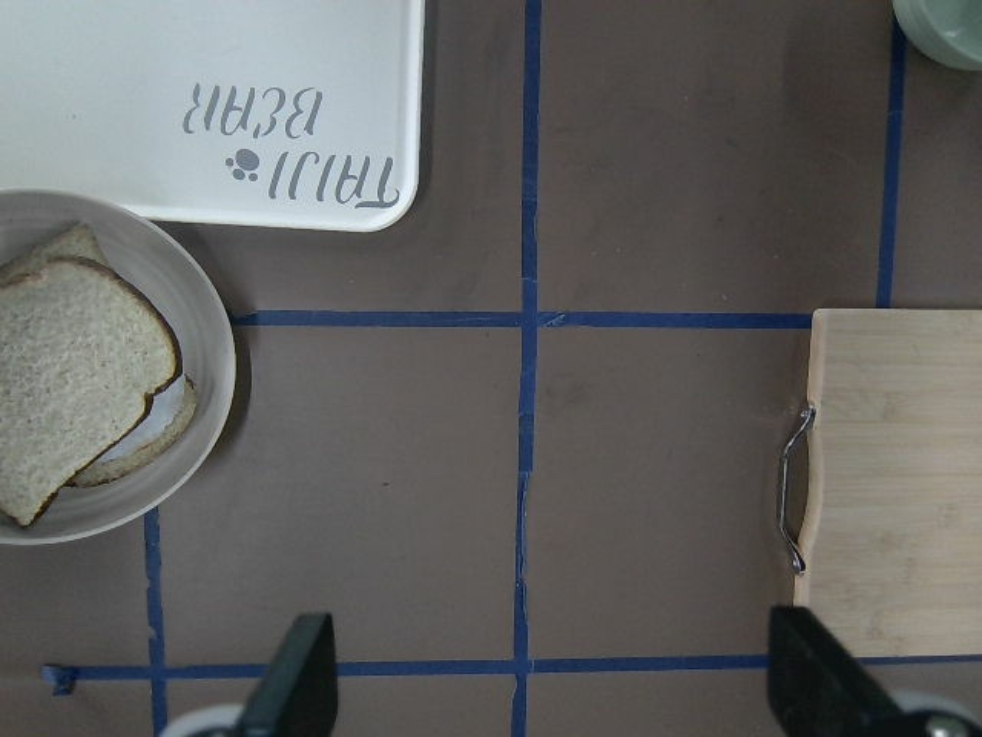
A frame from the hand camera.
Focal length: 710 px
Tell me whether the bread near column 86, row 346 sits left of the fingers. Yes
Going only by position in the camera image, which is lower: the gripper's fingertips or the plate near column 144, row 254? The gripper's fingertips
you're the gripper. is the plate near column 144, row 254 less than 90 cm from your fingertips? Yes
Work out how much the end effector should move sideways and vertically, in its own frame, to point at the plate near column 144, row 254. 0.231 m left; 0.097 m up
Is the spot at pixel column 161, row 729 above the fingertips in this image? No
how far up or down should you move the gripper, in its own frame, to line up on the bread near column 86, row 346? 0.040 m up
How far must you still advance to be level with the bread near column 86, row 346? 0.284 m
